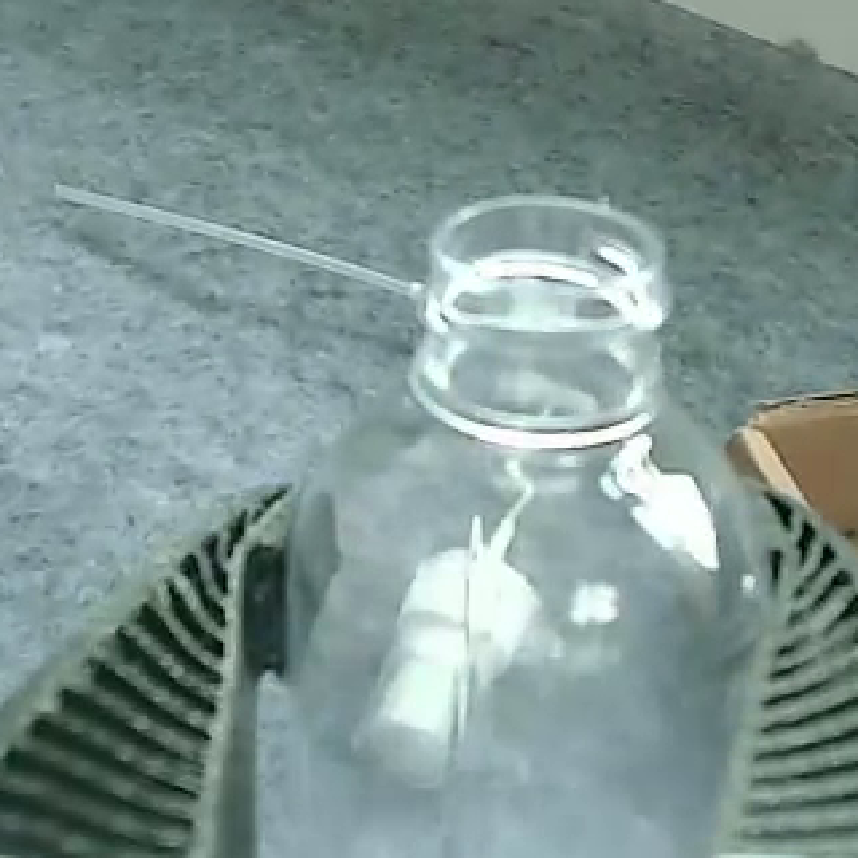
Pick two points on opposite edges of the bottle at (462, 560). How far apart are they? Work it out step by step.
Actual span ≈ 4.4 cm
Edge pixels: (288, 560), (762, 560)
Apparent span = 762 − 288 = 474 px
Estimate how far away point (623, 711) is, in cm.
10.1
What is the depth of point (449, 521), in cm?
10.4
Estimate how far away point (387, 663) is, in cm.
10.5
